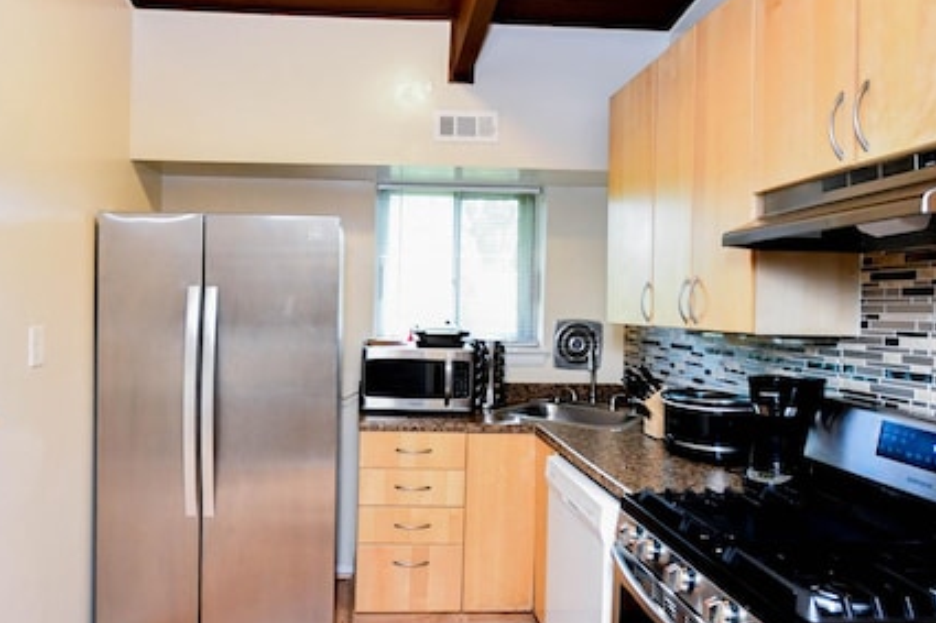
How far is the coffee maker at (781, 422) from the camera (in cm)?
185.1
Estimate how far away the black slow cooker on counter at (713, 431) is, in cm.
207.2
